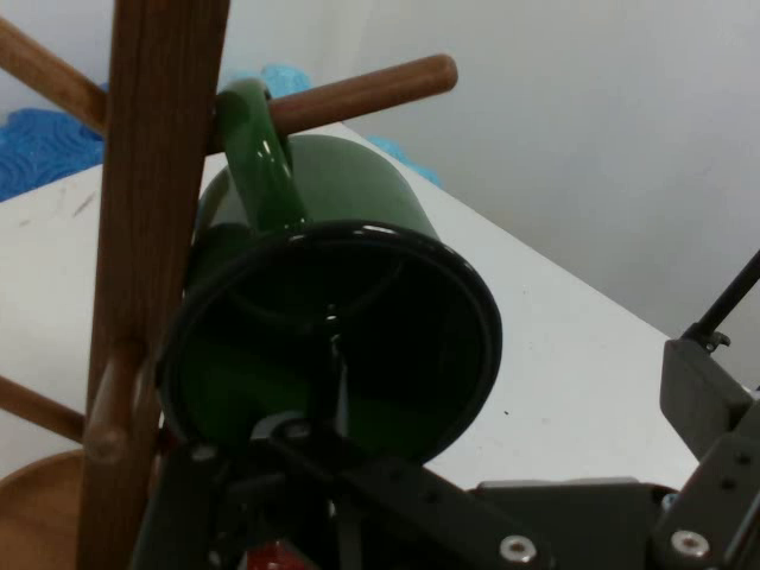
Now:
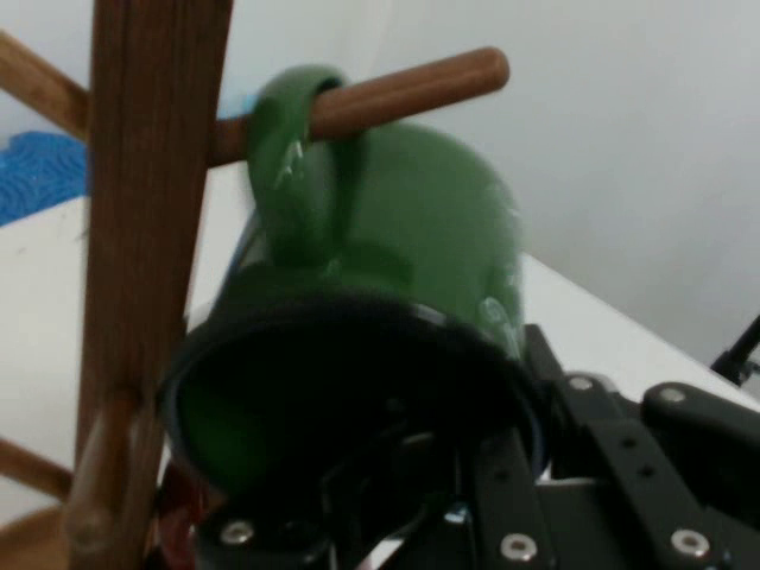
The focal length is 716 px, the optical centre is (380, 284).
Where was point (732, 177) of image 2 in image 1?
[707, 156]
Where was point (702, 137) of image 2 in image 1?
[679, 117]
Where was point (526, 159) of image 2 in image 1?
[510, 137]
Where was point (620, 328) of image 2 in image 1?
[591, 300]
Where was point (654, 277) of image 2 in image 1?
[632, 253]
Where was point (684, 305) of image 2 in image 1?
[661, 280]
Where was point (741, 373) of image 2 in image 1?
[709, 344]
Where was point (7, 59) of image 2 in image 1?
[39, 65]
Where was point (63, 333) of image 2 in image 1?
[65, 301]
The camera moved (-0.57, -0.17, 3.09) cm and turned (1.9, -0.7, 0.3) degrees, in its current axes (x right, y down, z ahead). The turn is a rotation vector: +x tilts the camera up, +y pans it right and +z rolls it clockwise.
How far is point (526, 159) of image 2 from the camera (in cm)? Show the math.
Match in image 1: (510, 137)
Lens distortion: small
Corrected for the turn = (510, 137) rotated by (-1.9, 0.7, -0.3) degrees = (518, 161)
Parallax in x = 518 - 526 = -8 px, too small to triangulate
Estimated depth ≈ 102.7 cm
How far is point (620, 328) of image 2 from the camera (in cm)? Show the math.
Match in image 1: (591, 300)
Lens distortion: small
Corrected for the turn = (591, 300) rotated by (-1.9, 0.7, -0.3) degrees = (601, 323)
Parallax in x = 601 - 620 = -19 px
Pixels from centre = 601 - 380 = 221 px
Depth = (focal length · move right - pixels from centre · move ahead) / parallax = (716 · (-0.57) - 221 · 3.09) / (-19) = (-408.12 - 682.89) / (-19) = -1091.01 / (-19) = 57.4 cm
